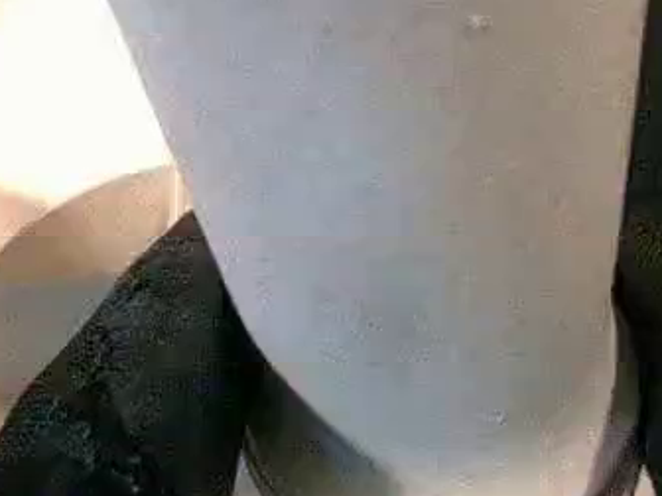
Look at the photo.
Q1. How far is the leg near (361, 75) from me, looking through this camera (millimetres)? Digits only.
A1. 51

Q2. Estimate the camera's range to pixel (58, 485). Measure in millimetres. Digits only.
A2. 63

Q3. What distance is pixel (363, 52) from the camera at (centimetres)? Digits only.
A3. 4.9

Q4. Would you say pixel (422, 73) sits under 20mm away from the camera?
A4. nope

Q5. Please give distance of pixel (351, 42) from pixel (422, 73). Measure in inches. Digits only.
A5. 0.2

